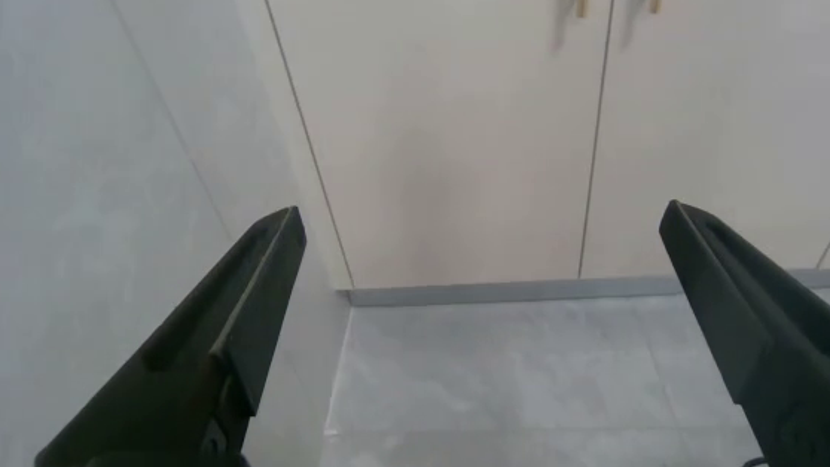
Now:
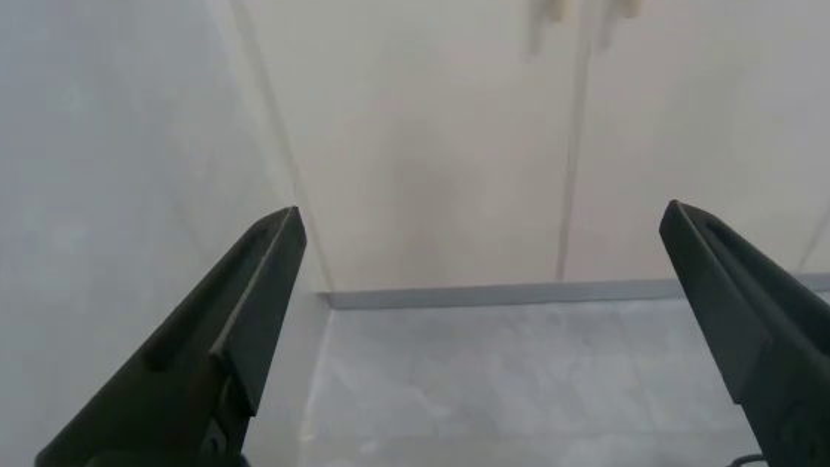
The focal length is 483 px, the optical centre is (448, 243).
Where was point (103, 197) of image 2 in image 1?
[142, 194]
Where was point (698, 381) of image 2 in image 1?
[718, 377]
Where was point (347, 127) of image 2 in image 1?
[370, 125]
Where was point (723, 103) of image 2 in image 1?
[745, 98]
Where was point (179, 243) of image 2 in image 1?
[211, 239]
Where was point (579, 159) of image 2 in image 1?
[600, 155]
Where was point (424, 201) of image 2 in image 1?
[445, 198]
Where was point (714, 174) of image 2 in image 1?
[735, 169]
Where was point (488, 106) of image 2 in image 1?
[511, 103]
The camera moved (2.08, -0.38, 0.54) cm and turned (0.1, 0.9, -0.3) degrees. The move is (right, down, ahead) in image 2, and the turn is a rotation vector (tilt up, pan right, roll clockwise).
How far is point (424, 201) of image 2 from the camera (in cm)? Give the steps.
Match in image 1: (445, 198)
Lens distortion: small
With the camera's turn undone = (445, 198) rotated by (-0.1, -0.9, 0.3) degrees = (438, 199)
Shift in x = 438 - 424 = 14 px
Pixels from centre = 438 - 448 = -10 px
Depth = (focal length · move right - pixels from centre · move ahead) / shift = (483 · 2.08 - (-10) · 0.54) / 14 = (1004.64 - (-5.4)) / 14 = 1010.04 / 14 = 72.1 cm
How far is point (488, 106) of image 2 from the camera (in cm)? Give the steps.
Match in image 1: (511, 103)
Lens distortion: small
With the camera's turn undone = (511, 103) rotated by (-0.1, -0.9, 0.3) degrees = (504, 104)
Shift in x = 504 - 488 = 16 px
Pixels from centre = 504 - 448 = 56 px
Depth = (focal length · move right - pixels from centre · move ahead) / shift = (483 · 2.08 - 56 · 0.54) / 16 = (1004.64 - 30.24) / 16 = 974.4 / 16 = 60.9 cm
